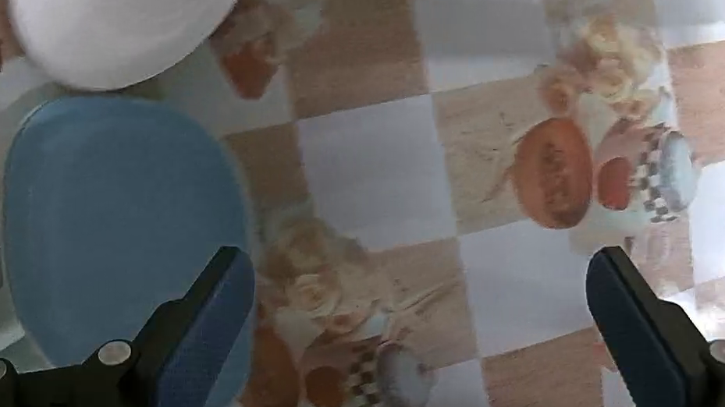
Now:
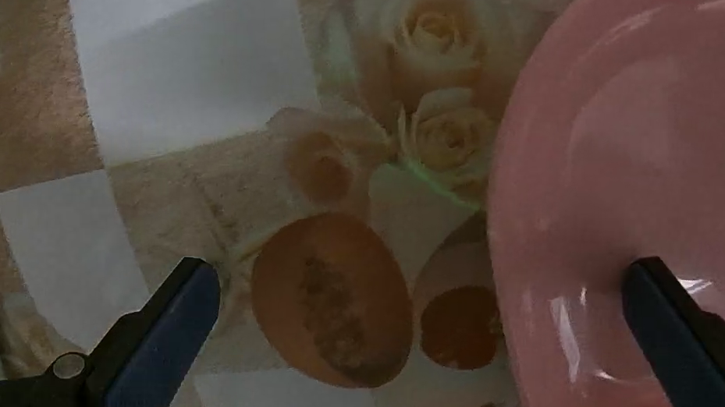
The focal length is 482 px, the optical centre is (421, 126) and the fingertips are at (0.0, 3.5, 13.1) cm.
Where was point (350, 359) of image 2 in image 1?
[560, 206]
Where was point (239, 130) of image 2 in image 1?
[518, 74]
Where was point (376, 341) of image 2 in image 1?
[574, 194]
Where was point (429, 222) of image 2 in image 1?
[601, 122]
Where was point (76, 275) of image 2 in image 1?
[376, 171]
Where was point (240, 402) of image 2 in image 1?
[488, 253]
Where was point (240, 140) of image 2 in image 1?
[519, 79]
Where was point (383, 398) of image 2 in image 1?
[574, 237]
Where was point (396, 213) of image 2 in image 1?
[588, 117]
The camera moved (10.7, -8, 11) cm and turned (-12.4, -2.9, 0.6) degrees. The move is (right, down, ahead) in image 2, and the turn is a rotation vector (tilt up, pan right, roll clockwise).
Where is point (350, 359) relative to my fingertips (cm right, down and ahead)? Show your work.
Same point in image 1: (560, 206)
Lens distortion: large, but it has little effect on this depth
With the camera's turn undone = (560, 206) rotated by (12.4, 2.9, -0.6) degrees = (585, 100)
Disparity in y = 100 - 359 = -259 px
Pixels from centre = 100 - 126 = -26 px
Depth = (focal length * move down - pixels from centre * move ahead) / disparity = (482 * (-8) - (-26) * 11) / (-259) = (-3856 - (-286)) / (-259) = -3570 / (-259) = 13.8 cm
Right of the camera ~ -2.2 cm
Down from the camera ~ 7.3 cm
From the fingertips = (right, down, depth) - fingertips = (-2.2, 7.3, 13.8) - (0.0, 3.5, 13.1) = (-2.2, 3.8, 0.7) cm
Would closing now pinch that exact spot? no
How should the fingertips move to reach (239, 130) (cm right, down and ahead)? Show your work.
Same point in image 1: (518, 74)
Lens distortion: small
With the camera's turn undone = (518, 74) rotated by (12.4, 2.9, -0.6) degrees = (548, -38)
Disparity in x = 548 - 239 = 309 px
Pixels from centre = 548 - 421 = 127 px
Depth = (focal length * move right - pixels from centre * move ahead) / disparity = (482 * 10.7 - 127 * 11) / 309 = (5157.4 - 1397) / 309 = 3760.4 / 309 = 12.2 cm
Right of the camera ~ -4.8 cm
Down from the camera ~ 0.1 cm
From the fingertips = (right, down, depth) - fingertips = (-4.8, 0.1, 12.2) - (0.0, 3.5, 13.1) = (-4.8, -3.4, -0.9) cm
Would closing now pinch that exact spot? no
